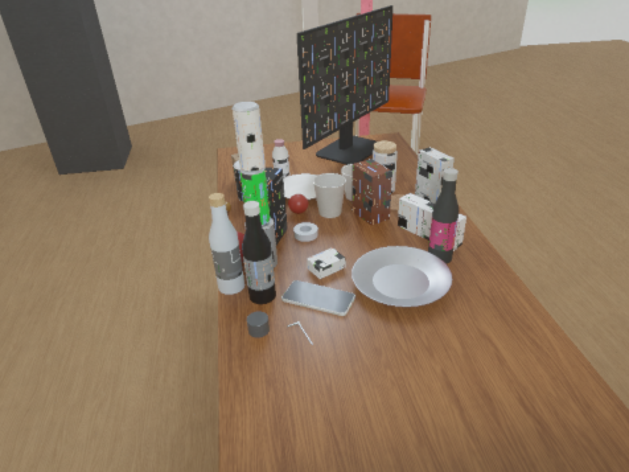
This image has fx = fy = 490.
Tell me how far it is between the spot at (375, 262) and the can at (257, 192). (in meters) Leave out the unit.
0.33
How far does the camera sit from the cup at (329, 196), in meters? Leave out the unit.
1.33
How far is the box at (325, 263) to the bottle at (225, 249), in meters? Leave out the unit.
0.24
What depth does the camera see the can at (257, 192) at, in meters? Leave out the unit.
1.07
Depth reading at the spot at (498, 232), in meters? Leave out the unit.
2.42
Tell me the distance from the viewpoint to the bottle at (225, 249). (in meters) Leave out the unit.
1.05
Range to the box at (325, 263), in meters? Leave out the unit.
1.14
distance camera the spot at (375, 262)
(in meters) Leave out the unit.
1.18
